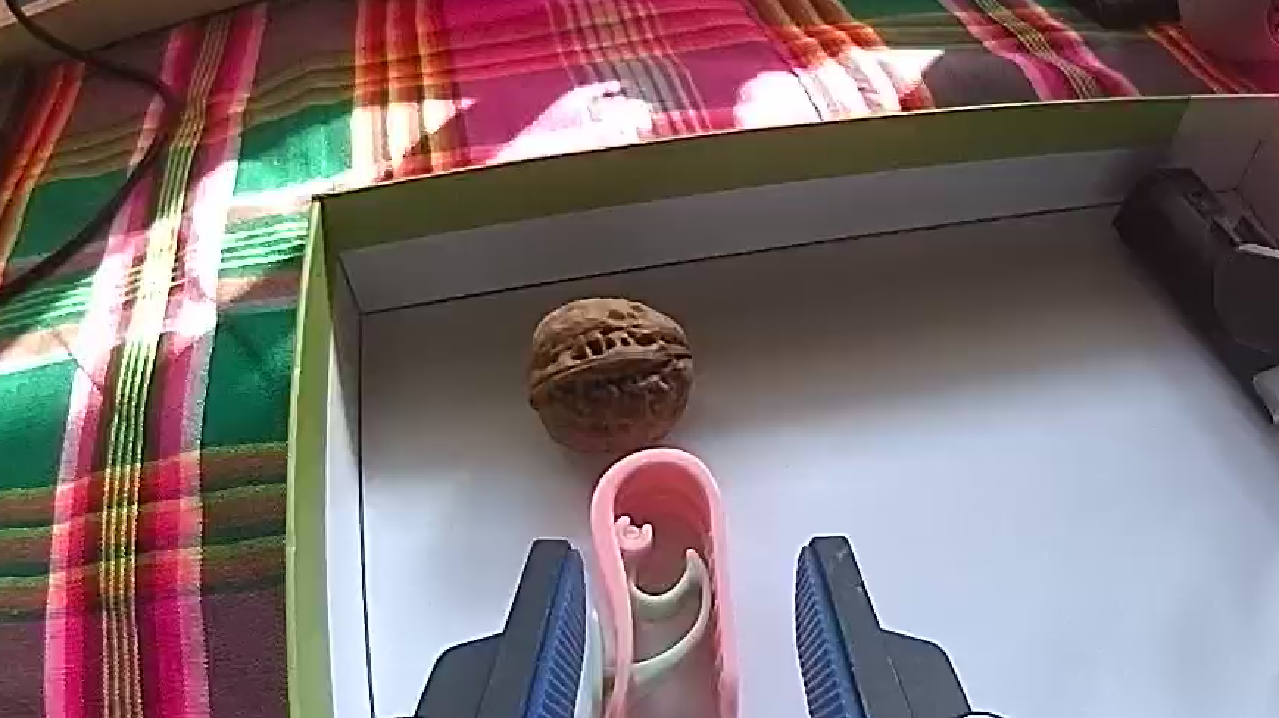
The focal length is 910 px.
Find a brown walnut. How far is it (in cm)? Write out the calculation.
Position in the image: (608, 361)
Edges: (529, 376), (692, 376)
Apparent size = 692 - 529 = 163 px
Real size ≈ 2.9 cm
Distance from the camera = focal length * real size / apparent size = 910 * 2.9 / 163 = 16.2 cm
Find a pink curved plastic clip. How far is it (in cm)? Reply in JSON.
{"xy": [657, 500], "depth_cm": 14.8}
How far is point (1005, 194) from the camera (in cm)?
20.5
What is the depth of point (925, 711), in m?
0.082
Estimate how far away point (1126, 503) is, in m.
0.163
